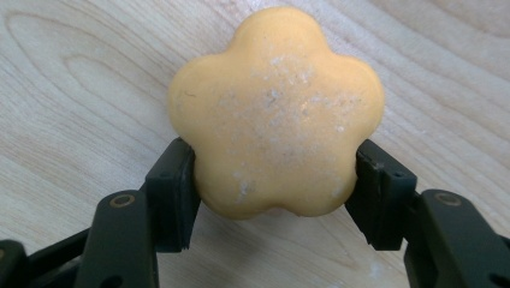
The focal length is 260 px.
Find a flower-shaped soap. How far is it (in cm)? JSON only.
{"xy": [277, 101], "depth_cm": 6.7}
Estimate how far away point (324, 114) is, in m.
0.069
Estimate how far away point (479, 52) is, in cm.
10.6
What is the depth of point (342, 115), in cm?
7.0
